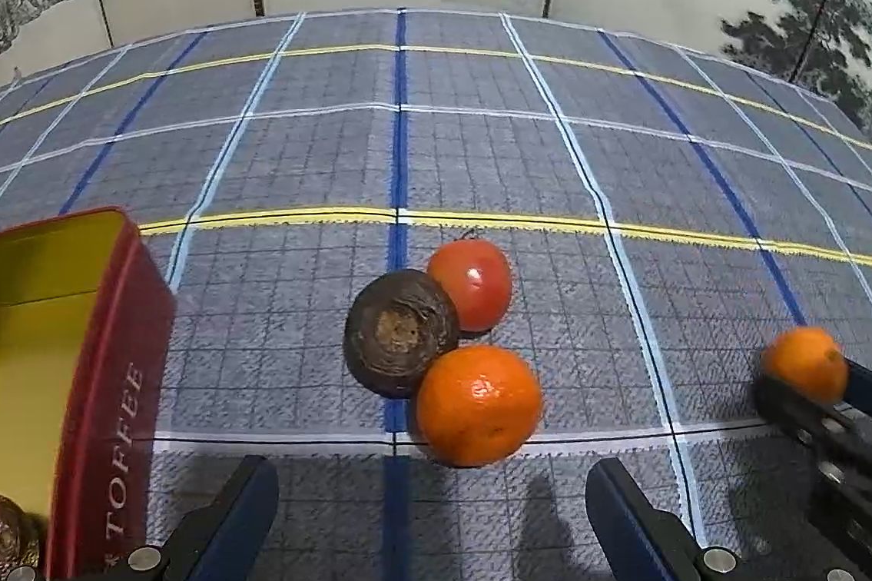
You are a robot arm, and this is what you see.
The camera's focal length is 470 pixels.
Input: Is the red toffee tin at pixel 117,383 neither right of the centre nor in the exact middle of the photo?
Output: Yes.
Input: If the photo were a map with north at the top, would the red tomato at pixel 471,285 be south of the orange at pixel 479,404?
Output: No.
